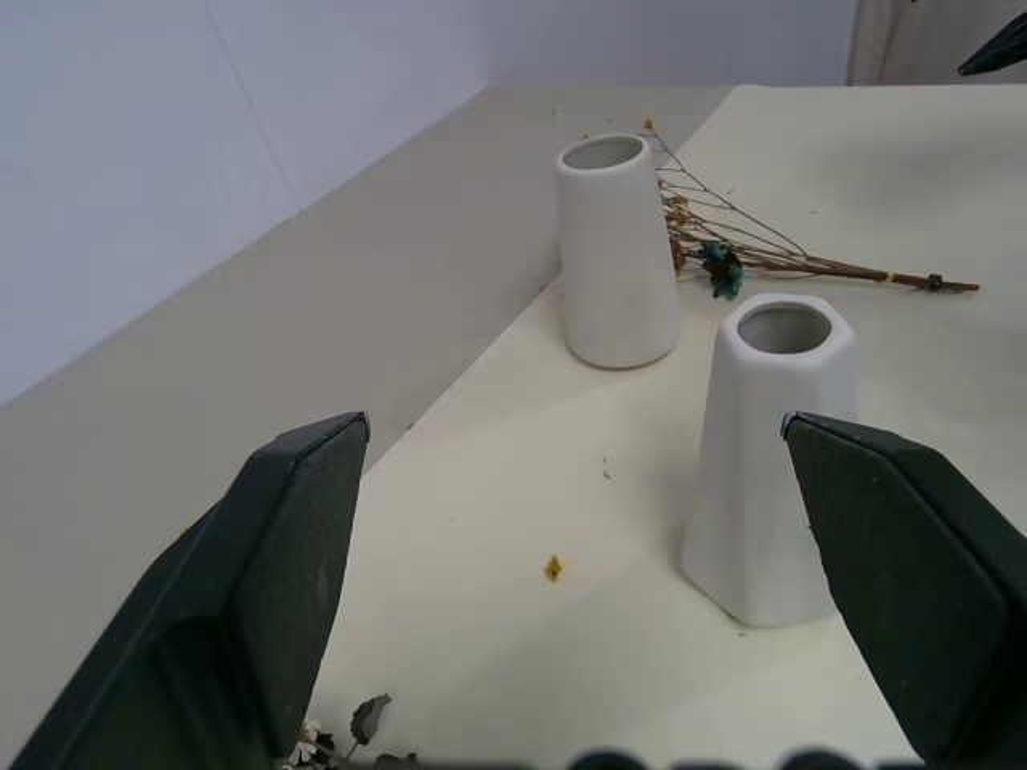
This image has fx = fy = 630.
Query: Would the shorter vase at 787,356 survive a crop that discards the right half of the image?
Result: No
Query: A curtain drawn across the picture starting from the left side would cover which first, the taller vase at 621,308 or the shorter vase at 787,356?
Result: The taller vase
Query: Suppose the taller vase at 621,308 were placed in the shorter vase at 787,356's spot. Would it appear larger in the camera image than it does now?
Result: Yes
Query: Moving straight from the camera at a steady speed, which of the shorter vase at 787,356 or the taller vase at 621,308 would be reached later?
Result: The taller vase
